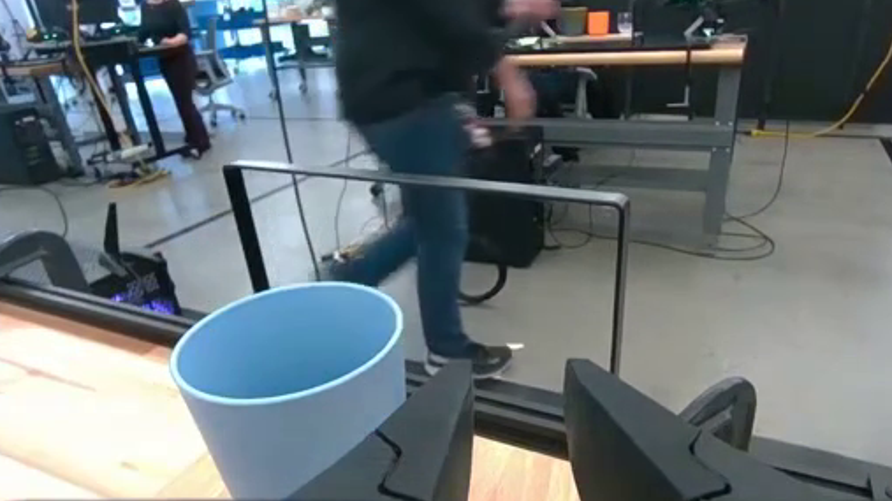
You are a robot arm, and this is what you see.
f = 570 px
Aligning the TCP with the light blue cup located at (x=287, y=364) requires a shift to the left.
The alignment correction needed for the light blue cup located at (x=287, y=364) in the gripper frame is 8.9 cm left and 5.9 cm down.
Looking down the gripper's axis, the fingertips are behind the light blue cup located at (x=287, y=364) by 11.5 cm.
